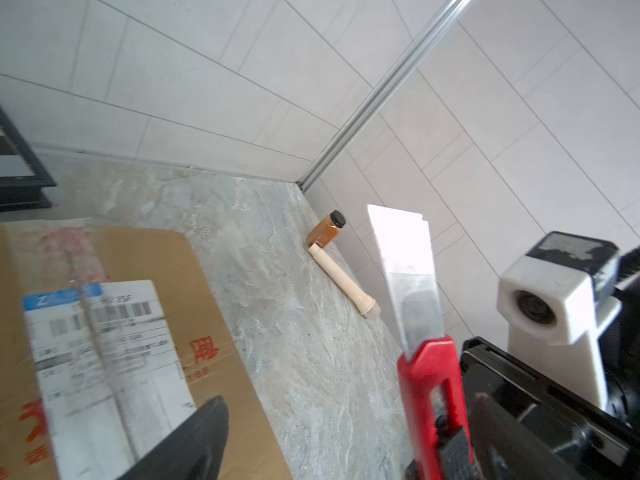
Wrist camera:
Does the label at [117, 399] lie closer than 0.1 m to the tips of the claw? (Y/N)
N
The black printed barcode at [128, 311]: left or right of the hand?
left
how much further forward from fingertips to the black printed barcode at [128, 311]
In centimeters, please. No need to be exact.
11
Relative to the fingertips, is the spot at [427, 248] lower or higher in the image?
higher
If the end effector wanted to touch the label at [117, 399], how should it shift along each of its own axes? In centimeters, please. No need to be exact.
15 to the left, then 7 down, then 6 forward
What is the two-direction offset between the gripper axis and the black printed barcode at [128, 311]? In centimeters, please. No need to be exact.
17 to the left, then 4 down
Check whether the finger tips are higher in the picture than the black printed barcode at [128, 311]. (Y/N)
N
